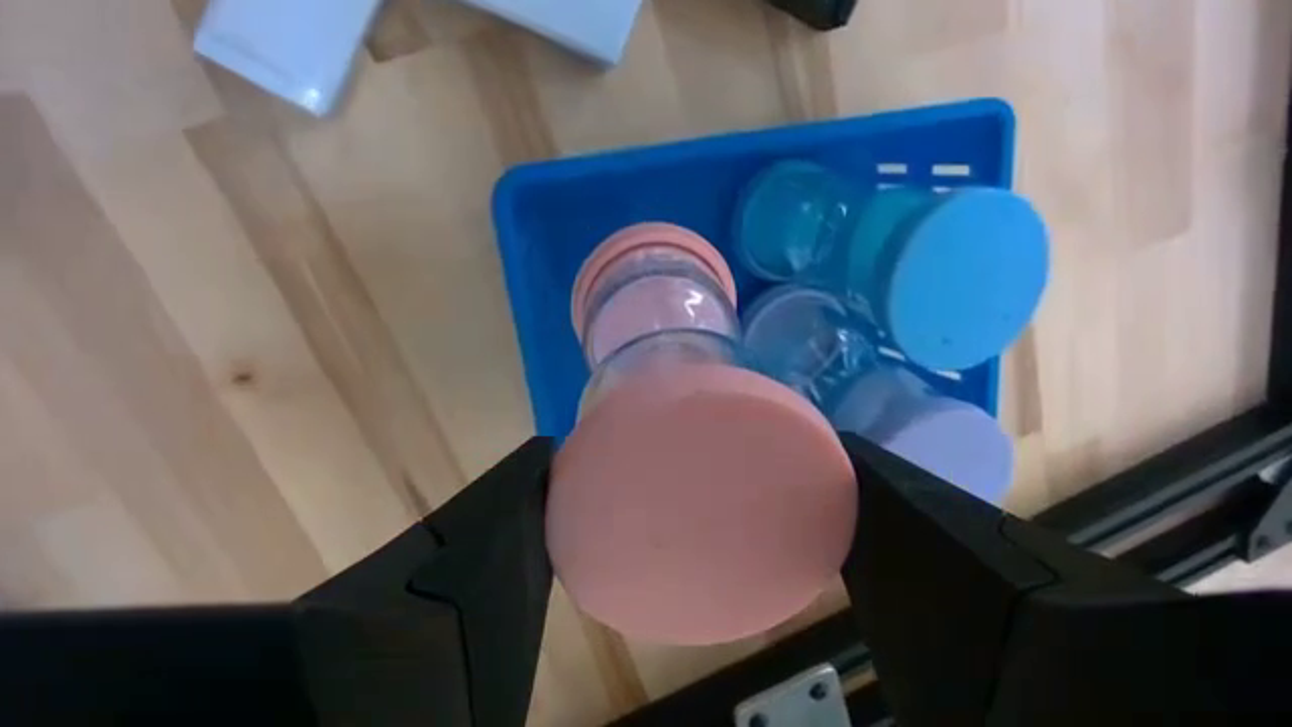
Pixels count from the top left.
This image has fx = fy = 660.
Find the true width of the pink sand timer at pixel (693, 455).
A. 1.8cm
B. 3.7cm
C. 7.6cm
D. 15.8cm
B.
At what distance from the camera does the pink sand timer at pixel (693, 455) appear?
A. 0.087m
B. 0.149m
A.
